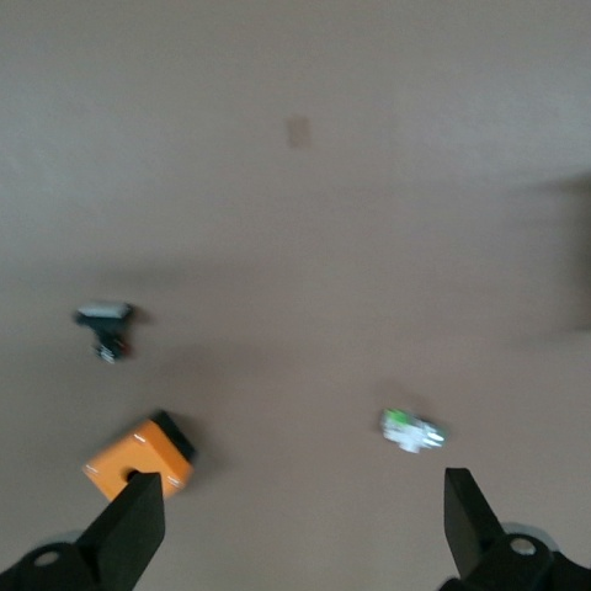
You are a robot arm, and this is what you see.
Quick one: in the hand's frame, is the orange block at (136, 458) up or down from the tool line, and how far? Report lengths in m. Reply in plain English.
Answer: The up/down move of the end effector in its own frame that lines it up with the orange block at (136, 458) is 0.132 m down.
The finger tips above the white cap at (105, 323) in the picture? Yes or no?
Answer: No.
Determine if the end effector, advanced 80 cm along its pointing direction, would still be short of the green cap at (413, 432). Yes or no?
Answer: No.
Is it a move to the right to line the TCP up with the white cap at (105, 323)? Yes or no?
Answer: No.
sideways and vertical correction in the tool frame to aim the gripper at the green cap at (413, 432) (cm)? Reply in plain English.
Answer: The in-plane displacement from the gripper axis to the green cap at (413, 432) amounts to 9.4 cm right and 11.5 cm down.
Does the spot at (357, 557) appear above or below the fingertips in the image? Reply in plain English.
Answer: The spot at (357, 557) appears below the fingertips in the image.
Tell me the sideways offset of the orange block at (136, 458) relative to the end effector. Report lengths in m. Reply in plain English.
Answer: The left/right gap between the gripper fingers and the orange block at (136, 458) measures 0.200 m left.
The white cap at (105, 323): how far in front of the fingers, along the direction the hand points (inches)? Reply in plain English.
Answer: For the fingertips to be even with the white cap at (105, 323), the arm must advance 13.1 in.
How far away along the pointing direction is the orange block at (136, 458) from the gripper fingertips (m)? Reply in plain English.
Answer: Measured along the approach axis, the fingertips are short of the orange block at (136, 458) by 0.322 m.
